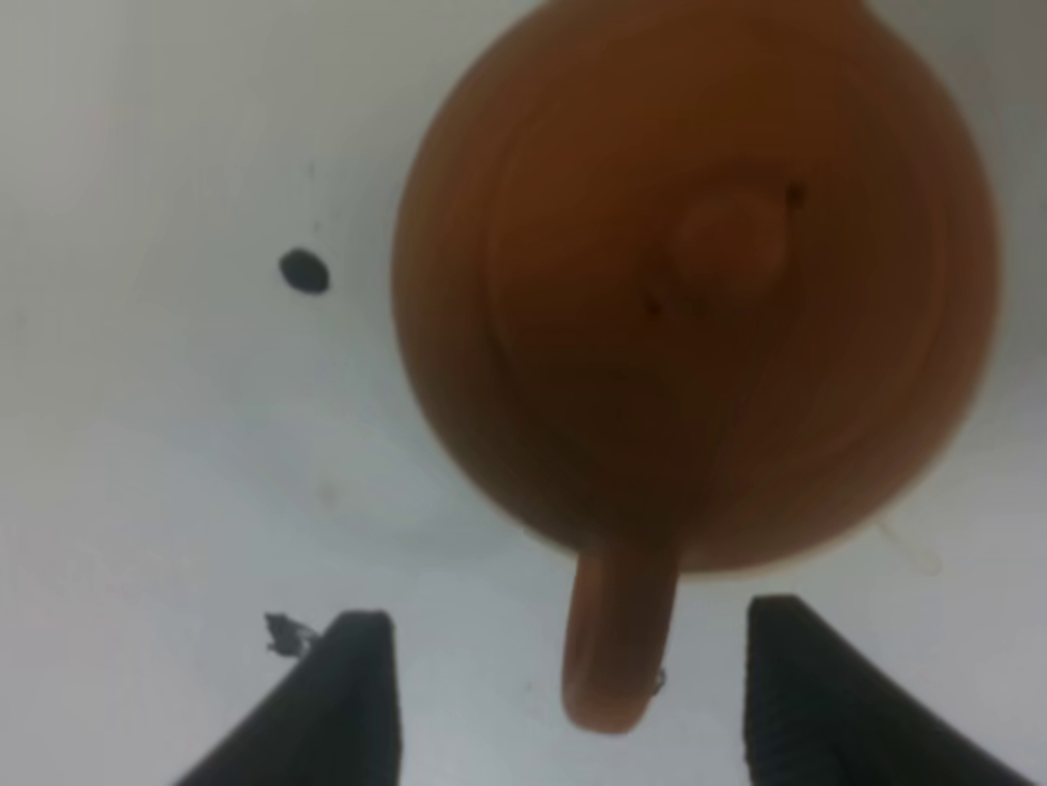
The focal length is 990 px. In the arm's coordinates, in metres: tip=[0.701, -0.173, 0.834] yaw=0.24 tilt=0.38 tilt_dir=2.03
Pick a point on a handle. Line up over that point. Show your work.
Handle: at (615, 678)
Spot straight below the gripper: (558, 530)
Offset right in the image ≈ 0.010 m
Offset up in the image ≈ -0.015 m
Image right, in the arm's axes = (cos(yaw), sin(yaw)) = (cos(0.24), sin(0.24)) = (0.971, 0.238)
Image up, in the arm's axes = (-sin(yaw), cos(yaw)) = (-0.238, 0.971)
Move = offset right × image right + offset up × image up = 0.010 × (0.971, 0.238) + (-0.015) × (-0.238, 0.971) = (0.013, -0.012) m
New position = tip + move = (0.701, -0.173) + (0.013, -0.012) = (0.714, -0.185) m
Distance to move = √(0.013² + (-0.012)²) = 0.018 m
Lined up before moving (within 0.02 m)? 0.018 < 0.02, so yes
